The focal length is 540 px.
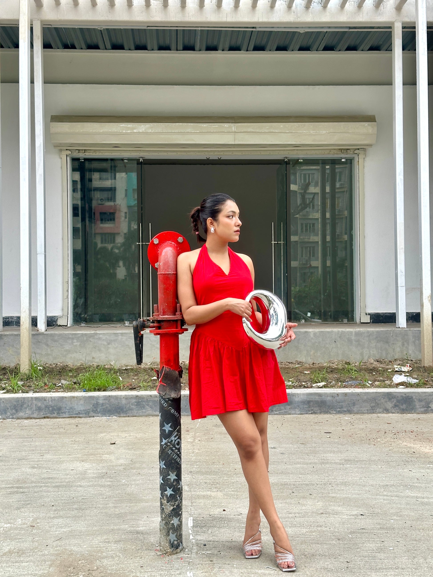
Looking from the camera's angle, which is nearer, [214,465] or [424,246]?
[214,465]

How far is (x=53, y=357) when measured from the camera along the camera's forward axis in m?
7.78

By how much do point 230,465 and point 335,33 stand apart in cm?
780

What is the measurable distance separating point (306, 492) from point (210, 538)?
957 mm

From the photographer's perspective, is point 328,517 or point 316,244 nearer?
point 328,517

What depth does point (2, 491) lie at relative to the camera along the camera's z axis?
12.4ft

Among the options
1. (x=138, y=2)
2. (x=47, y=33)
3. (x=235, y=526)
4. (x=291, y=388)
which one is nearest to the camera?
(x=235, y=526)

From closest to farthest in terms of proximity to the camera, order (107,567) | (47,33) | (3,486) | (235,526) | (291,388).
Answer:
(107,567) < (235,526) < (3,486) < (291,388) < (47,33)

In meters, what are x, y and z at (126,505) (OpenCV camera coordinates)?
(-0.59, 1.41, 3.53)

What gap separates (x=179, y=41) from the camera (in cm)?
940

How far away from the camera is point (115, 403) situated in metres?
5.95

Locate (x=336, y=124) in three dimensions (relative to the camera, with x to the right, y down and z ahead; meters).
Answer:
(2.12, -2.91, 9.65)

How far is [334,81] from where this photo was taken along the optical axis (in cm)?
995

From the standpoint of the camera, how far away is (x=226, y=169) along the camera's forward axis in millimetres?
12922

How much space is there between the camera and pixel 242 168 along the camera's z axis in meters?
13.5

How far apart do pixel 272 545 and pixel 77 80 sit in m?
8.97

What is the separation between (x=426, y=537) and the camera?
9.95ft

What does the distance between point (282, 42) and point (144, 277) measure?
16.1ft

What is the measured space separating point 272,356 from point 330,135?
302 inches

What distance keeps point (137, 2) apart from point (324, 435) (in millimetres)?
6309

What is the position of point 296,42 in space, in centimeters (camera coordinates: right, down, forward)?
(141, -432, 955)

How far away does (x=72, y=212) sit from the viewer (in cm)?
996

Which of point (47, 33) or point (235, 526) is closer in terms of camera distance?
point (235, 526)
